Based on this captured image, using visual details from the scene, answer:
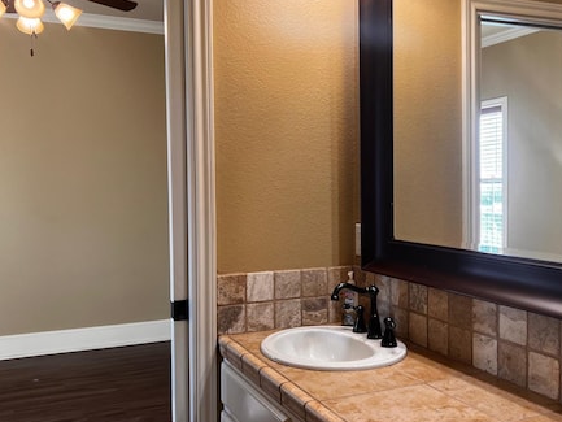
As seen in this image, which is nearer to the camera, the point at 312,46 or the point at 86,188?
the point at 312,46

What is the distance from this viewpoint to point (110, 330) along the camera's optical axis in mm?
5126

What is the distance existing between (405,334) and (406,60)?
88cm

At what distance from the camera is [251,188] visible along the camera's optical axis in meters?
2.07

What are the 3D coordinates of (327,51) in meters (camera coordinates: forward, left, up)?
(2.15, -0.16, 0.56)

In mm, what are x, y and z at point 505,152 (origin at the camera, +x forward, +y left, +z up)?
(1566, -586, 152)

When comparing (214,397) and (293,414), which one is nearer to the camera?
(293,414)

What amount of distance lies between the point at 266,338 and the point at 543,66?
1143 millimetres

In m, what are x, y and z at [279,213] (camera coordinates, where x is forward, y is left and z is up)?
(2.12, 0.00, -0.01)

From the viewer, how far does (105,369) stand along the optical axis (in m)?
4.52

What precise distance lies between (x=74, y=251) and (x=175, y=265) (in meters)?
3.25

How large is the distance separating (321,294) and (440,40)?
936 millimetres

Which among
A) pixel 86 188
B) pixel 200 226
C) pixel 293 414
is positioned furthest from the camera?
pixel 86 188

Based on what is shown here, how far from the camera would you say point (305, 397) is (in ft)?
4.63

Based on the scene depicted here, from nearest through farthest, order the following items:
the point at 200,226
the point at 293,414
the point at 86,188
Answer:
the point at 293,414
the point at 200,226
the point at 86,188

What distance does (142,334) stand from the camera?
17.2 feet

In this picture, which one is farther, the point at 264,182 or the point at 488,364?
the point at 264,182

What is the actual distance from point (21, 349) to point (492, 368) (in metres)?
4.21

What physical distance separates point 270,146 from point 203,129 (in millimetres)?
238

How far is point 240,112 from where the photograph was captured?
2.05 meters

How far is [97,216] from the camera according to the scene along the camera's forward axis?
5073 mm

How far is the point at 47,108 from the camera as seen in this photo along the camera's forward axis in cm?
487

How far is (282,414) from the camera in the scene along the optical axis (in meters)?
1.52
